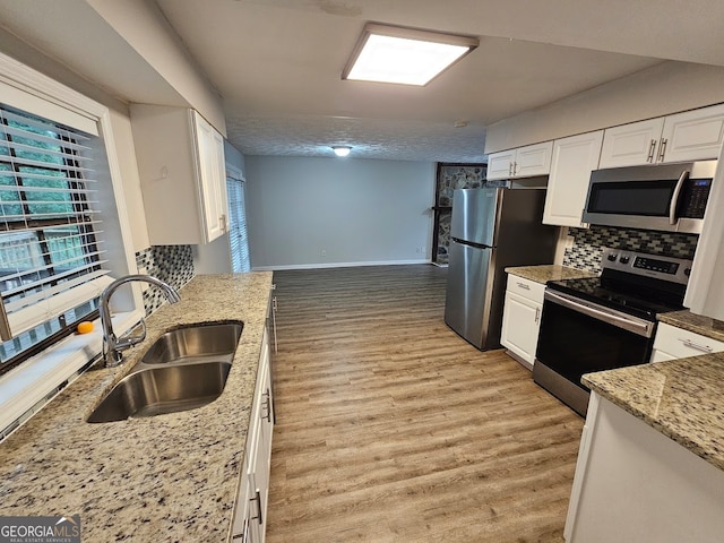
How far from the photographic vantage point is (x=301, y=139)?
4238 mm

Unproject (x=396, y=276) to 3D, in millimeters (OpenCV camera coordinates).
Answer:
(670, 99, 5988)

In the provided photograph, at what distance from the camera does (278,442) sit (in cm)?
194

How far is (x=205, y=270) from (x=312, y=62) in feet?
6.59

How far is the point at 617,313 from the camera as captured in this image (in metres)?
1.89

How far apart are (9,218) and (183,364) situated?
0.75m

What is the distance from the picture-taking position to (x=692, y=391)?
1.02 m

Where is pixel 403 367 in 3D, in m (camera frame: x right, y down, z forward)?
(0.38, 0.88, 2.85)

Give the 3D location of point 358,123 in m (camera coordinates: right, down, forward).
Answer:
(-0.04, -1.59, 3.31)

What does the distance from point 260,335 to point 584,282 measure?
2363 mm

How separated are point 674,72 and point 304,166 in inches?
211

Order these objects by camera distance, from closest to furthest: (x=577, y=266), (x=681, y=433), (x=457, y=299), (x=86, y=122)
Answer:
1. (x=681, y=433)
2. (x=86, y=122)
3. (x=577, y=266)
4. (x=457, y=299)

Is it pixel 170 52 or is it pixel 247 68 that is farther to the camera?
pixel 247 68

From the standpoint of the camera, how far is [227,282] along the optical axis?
7.97 ft

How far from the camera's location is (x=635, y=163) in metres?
2.02

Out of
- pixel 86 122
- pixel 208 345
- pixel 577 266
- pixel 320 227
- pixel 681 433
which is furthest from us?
pixel 320 227

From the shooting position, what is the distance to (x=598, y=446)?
1.12 meters

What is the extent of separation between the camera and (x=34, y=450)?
78 cm

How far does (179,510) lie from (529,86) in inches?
109

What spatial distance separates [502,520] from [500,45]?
2339mm

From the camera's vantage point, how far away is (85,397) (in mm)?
1001

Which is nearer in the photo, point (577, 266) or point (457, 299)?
point (577, 266)
